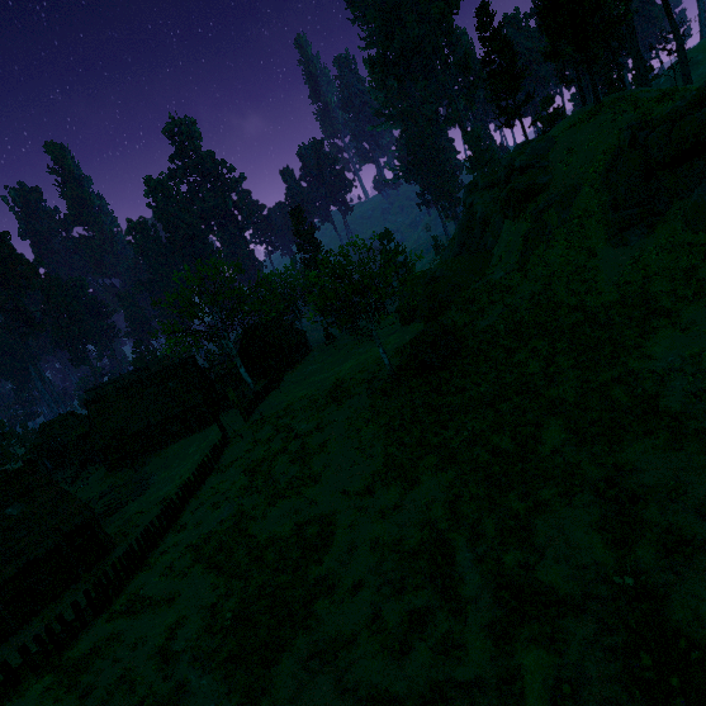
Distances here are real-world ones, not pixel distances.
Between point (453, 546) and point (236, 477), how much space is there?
60.4 feet

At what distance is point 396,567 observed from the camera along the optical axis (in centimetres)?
1453

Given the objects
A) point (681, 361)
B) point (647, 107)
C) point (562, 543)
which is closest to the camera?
point (562, 543)

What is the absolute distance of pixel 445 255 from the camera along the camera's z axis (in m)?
52.8

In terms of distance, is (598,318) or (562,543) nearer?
(562,543)

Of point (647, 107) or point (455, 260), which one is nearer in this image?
point (647, 107)

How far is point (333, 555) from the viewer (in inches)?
666

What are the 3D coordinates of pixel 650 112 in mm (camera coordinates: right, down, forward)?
(18657, -15053, 24435)

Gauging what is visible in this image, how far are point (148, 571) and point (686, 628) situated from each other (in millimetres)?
21959

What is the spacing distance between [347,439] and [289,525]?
6.69m

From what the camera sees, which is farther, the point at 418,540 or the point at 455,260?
the point at 455,260

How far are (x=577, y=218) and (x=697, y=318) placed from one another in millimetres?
13313

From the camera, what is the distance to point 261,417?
126 ft

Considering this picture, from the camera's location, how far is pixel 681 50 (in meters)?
42.7

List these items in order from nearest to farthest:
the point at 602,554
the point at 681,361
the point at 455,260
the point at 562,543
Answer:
the point at 602,554, the point at 562,543, the point at 681,361, the point at 455,260

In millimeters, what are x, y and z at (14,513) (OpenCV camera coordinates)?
(-21955, 10494, 27558)

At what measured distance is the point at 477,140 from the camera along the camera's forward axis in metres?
66.8

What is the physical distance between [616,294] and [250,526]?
73.6 ft

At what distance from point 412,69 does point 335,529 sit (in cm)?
8305

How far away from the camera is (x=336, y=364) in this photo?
51.2 metres

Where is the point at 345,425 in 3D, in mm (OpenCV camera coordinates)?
(-472, 4874, 27311)

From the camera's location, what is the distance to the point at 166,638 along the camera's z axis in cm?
1549

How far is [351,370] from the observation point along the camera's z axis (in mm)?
40811
